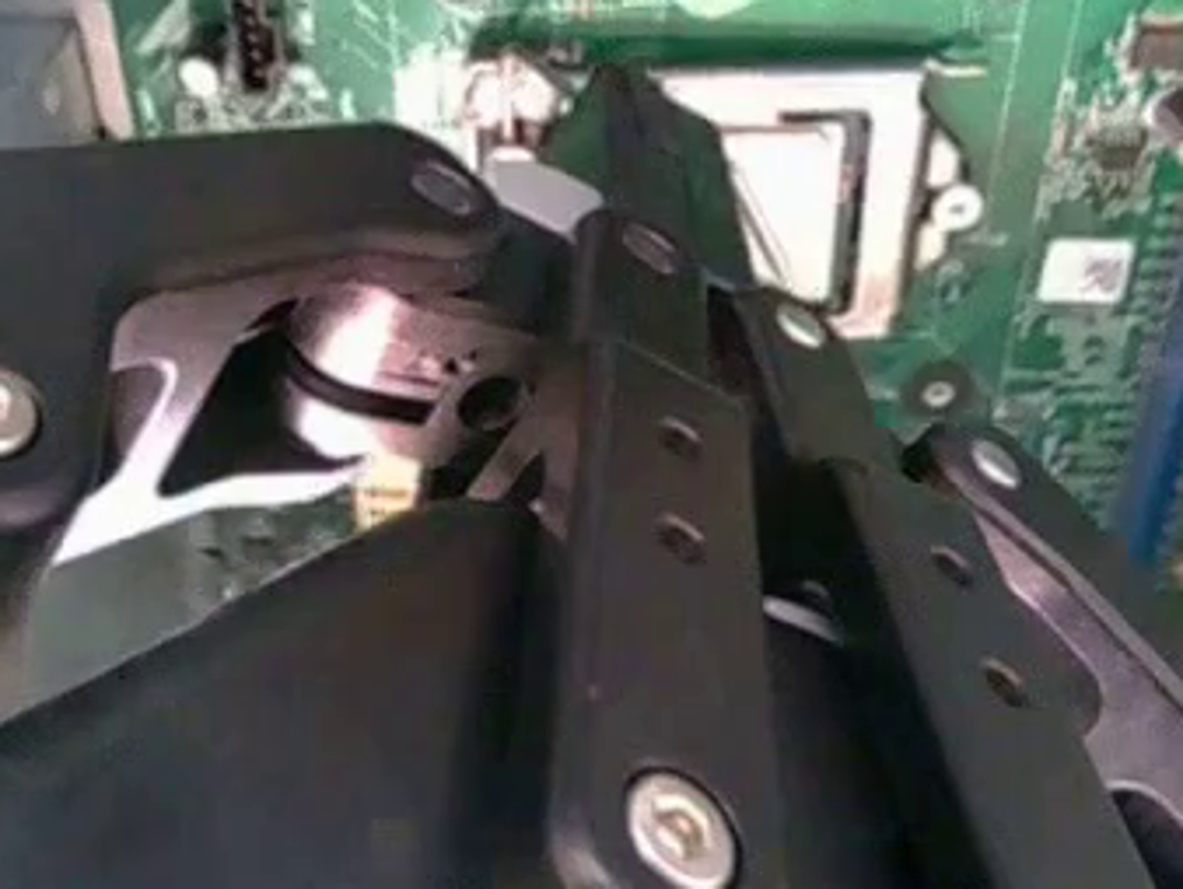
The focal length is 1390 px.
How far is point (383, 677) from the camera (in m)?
0.076
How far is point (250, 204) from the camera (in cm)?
10.2
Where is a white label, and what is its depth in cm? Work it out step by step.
Position in the image: (1086, 267)
Endpoints: (1041, 273), (1128, 273)
Size in pixels = 1128 − 1041 = 87 px
Physical size ≈ 1.4 cm
Distance from the camera = focal length × physical size / size in pixels = 1390 × 1.4 / 87 = 22.4 cm
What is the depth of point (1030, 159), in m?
0.204
